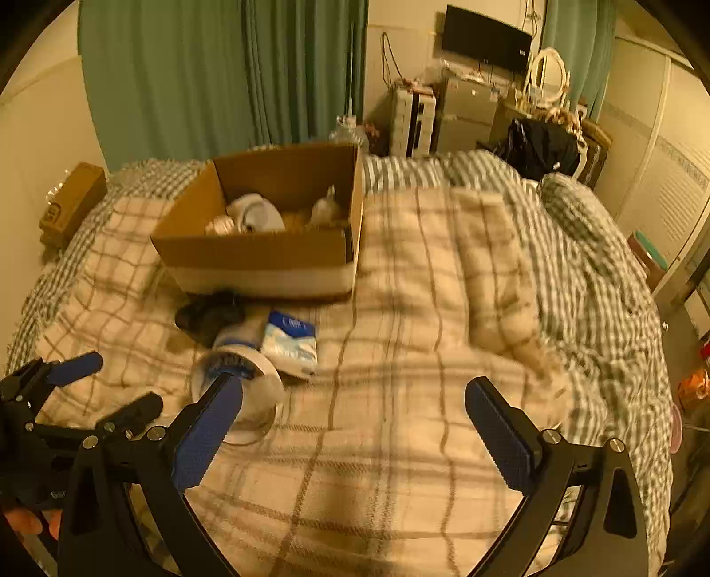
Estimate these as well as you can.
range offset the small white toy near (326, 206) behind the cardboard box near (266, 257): 0.072 metres
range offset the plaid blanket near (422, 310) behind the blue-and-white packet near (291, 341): 0.039 metres
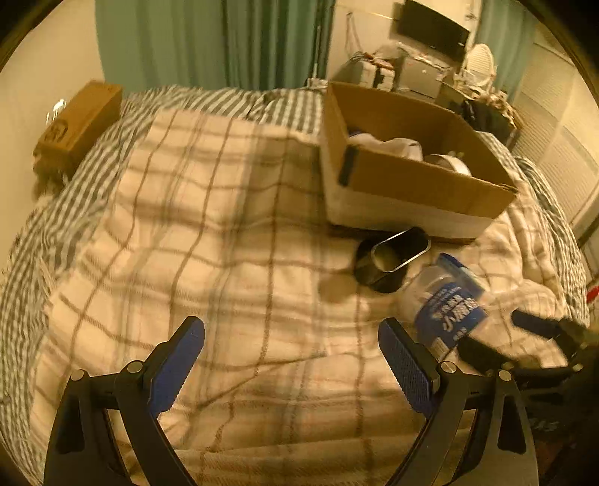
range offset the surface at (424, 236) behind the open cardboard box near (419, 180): 0.035 metres
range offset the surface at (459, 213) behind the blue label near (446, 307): 0.030 metres
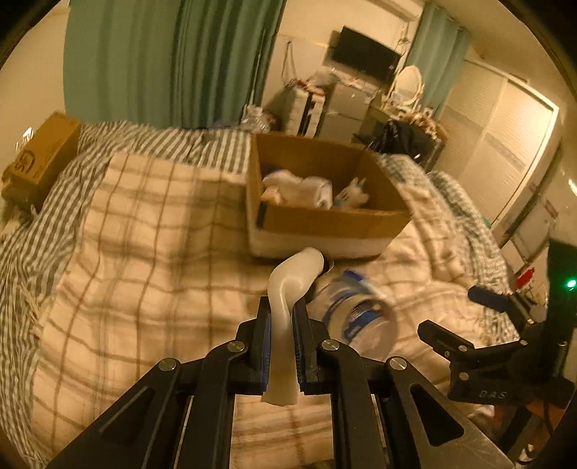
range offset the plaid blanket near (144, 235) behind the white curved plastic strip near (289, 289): 0.157 metres
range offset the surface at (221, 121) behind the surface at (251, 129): 0.391 metres
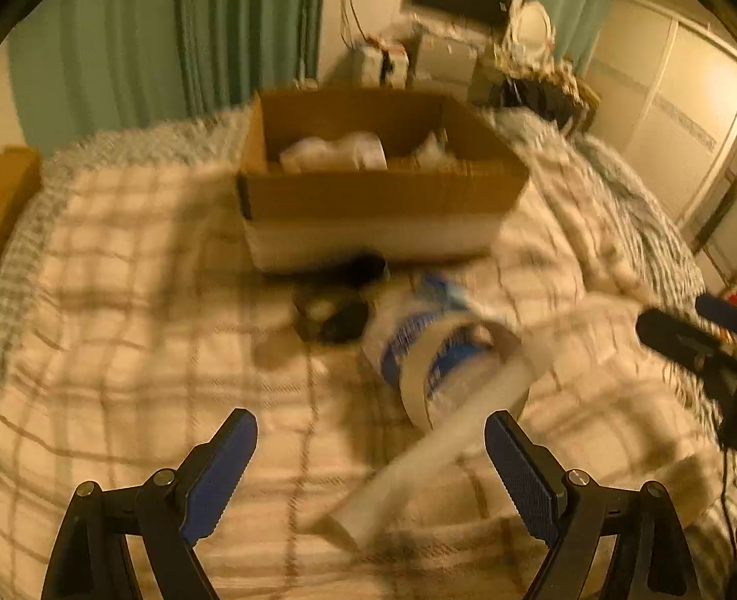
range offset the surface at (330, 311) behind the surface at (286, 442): 0.053 metres
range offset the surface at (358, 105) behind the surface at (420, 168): 0.114 metres
